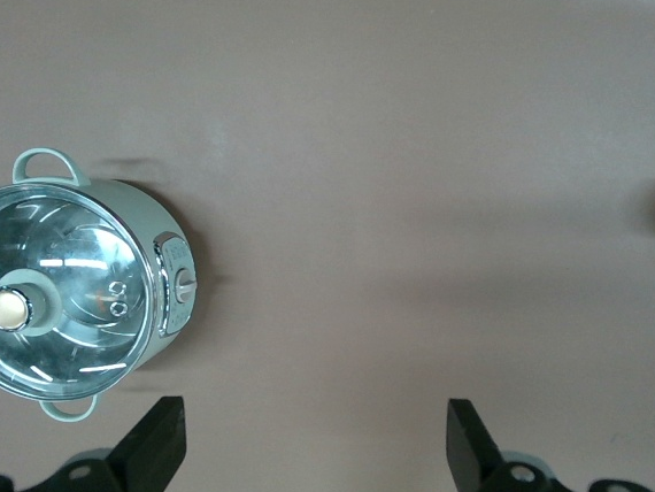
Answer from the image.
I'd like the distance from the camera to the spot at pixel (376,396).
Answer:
About 61.6 cm
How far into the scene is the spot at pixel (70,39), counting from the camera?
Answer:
About 58.0 cm
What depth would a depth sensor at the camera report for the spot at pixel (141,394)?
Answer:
About 63.7 cm
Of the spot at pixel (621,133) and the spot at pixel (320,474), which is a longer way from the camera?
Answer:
The spot at pixel (320,474)
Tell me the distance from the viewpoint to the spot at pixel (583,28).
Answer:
About 54.0 cm
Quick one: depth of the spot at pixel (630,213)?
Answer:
About 56.3 cm
